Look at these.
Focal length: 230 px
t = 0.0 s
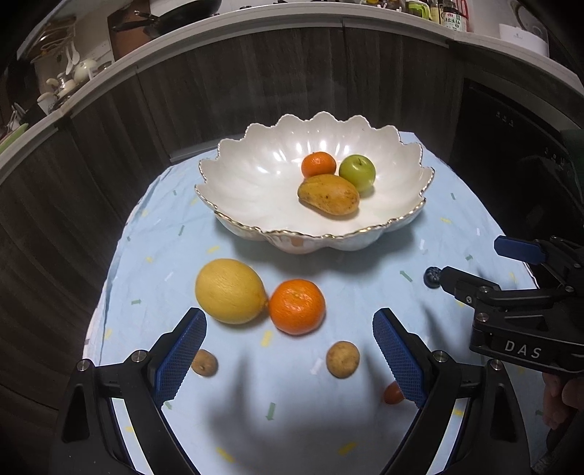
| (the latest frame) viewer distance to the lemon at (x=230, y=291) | 0.163 m |
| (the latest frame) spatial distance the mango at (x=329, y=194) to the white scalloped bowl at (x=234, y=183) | 0.135 m |
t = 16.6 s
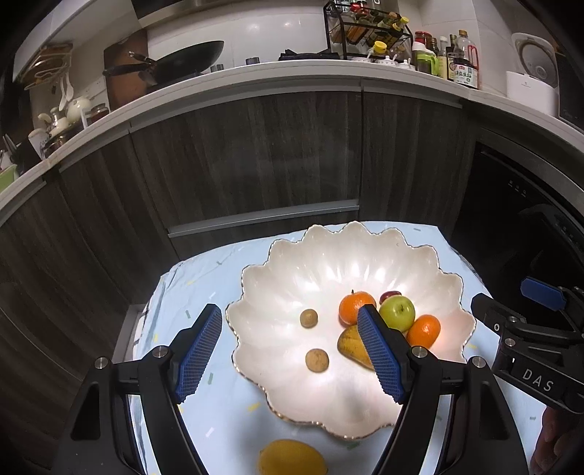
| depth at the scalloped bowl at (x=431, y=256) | 0.266 m |
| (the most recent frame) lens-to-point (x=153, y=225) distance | 0.592 m |
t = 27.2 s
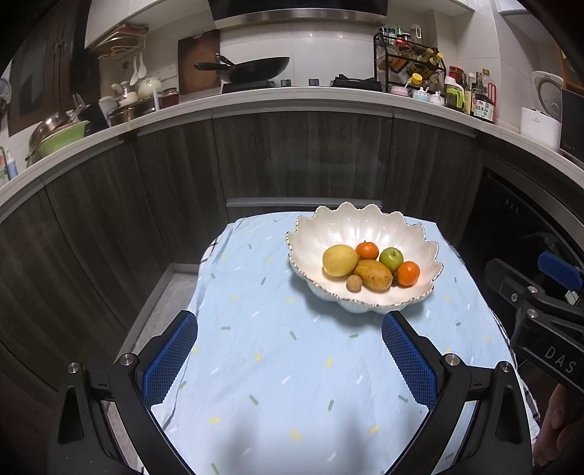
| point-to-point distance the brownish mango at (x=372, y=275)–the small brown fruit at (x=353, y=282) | 0.035 m |
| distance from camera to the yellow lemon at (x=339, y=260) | 0.368 m |
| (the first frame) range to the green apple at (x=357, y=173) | 0.249 m |
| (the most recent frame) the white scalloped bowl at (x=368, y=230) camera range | 0.477 m |
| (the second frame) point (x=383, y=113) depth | 0.458 m |
